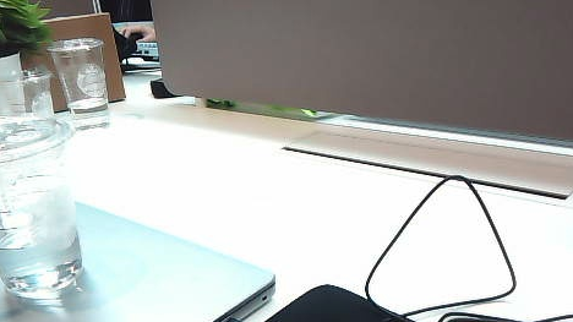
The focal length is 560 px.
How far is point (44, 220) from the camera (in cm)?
41.6
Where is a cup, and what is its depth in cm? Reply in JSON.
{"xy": [7, 158], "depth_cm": 37.9}
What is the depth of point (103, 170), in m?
0.79
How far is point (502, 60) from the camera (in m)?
0.67
